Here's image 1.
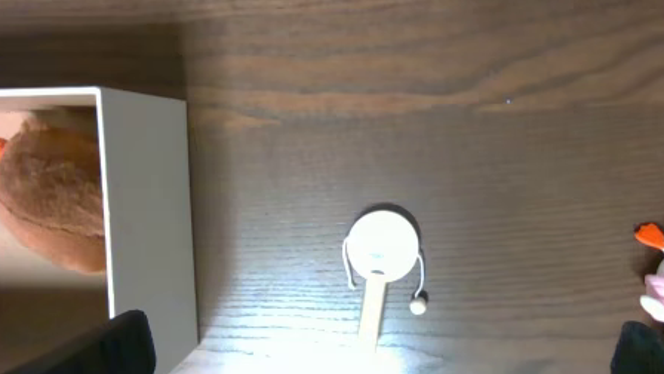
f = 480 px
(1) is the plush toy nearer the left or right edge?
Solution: Left
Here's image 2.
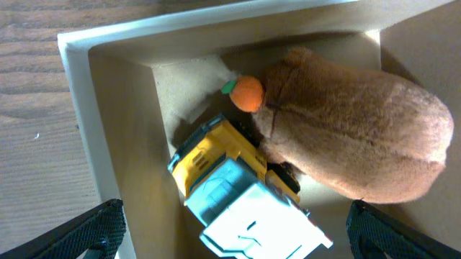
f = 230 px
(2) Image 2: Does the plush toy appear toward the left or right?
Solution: Right
